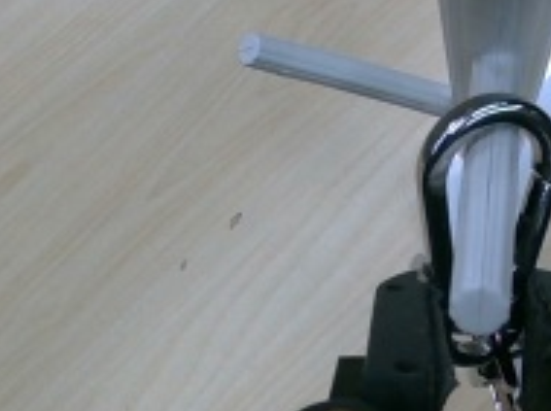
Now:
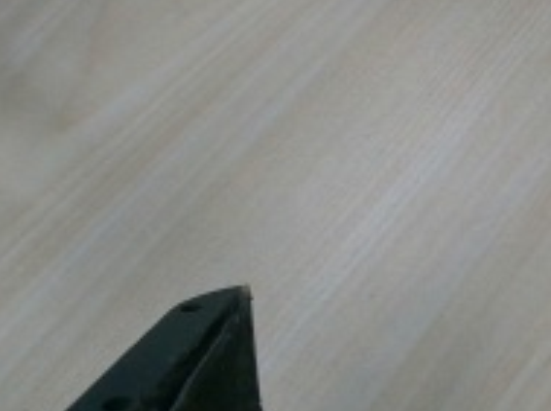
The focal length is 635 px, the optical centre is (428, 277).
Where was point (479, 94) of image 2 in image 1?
out of view
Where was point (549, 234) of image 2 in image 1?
out of view
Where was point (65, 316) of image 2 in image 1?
out of view
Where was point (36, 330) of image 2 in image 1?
out of view
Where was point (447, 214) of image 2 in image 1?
out of view
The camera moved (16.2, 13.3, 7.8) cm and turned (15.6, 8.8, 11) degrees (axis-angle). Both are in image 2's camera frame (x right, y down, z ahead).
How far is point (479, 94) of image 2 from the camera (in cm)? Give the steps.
Same point in image 1: out of view, so can't triangulate
Depth ≈ 21.0 cm
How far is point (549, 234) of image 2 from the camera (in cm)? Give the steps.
Same point in image 1: out of view, so can't triangulate
Depth ≈ 19.6 cm
